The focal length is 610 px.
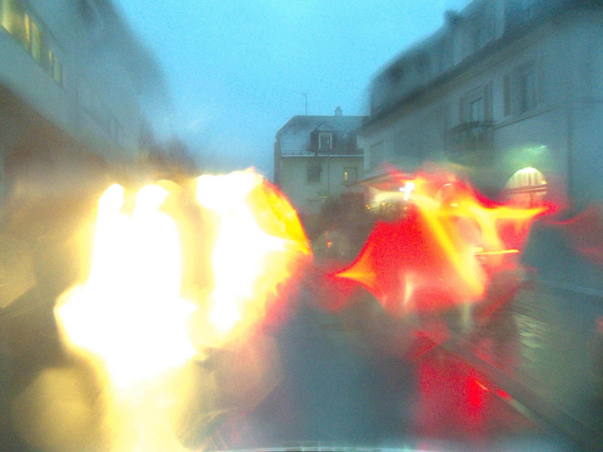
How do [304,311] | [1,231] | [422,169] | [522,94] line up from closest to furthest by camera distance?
[304,311] → [1,231] → [522,94] → [422,169]

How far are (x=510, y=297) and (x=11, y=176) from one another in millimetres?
15633

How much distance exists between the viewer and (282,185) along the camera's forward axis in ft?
165

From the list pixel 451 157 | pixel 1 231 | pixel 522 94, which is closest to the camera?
pixel 1 231

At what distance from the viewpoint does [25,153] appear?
19128 millimetres

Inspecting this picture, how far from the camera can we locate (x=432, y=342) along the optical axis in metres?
7.94

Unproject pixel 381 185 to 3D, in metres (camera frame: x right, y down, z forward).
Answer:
(4.81, -2.31, 36.35)

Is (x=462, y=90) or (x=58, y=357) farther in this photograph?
(x=462, y=90)

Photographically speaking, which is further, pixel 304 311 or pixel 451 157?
pixel 451 157

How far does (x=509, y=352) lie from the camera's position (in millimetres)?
6953

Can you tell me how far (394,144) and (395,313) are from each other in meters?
24.8

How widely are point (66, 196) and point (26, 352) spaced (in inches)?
248

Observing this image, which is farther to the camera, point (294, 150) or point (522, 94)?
point (294, 150)

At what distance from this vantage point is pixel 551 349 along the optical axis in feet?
22.8

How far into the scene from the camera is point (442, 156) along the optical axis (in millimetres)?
27576

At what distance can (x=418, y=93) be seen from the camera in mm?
28923

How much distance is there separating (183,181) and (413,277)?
122ft

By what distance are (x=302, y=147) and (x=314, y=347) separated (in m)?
44.7

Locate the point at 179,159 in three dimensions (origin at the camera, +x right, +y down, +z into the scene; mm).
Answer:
(-9074, -4754, 45413)

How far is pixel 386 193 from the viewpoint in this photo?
35618 mm

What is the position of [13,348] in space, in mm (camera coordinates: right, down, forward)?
(-8941, 3644, 18922)

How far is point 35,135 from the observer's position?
738 inches

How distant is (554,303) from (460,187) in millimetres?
16067
